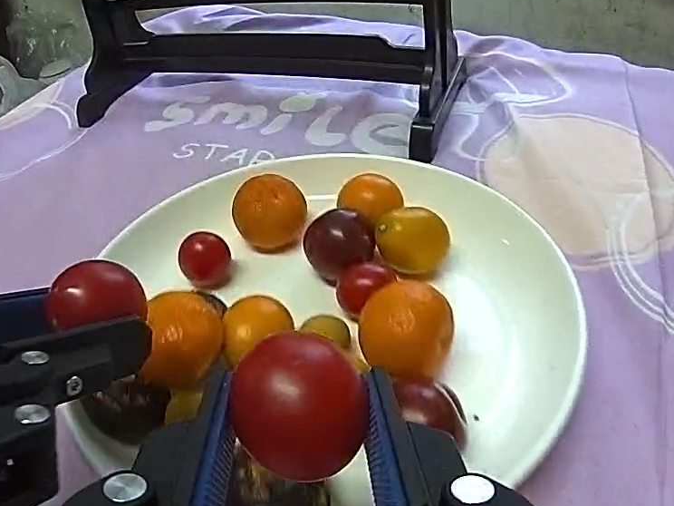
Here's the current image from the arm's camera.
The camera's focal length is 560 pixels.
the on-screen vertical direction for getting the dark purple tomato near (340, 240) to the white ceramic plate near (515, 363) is down
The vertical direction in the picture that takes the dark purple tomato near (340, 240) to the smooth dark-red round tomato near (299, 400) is down.
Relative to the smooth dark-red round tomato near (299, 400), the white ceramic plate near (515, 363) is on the right in the image.
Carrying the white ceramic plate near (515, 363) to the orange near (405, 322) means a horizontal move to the left in the frame.
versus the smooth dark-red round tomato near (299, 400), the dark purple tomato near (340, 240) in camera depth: farther
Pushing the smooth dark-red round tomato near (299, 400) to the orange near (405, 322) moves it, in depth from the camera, farther
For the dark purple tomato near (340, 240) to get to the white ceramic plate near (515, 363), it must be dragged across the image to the right.
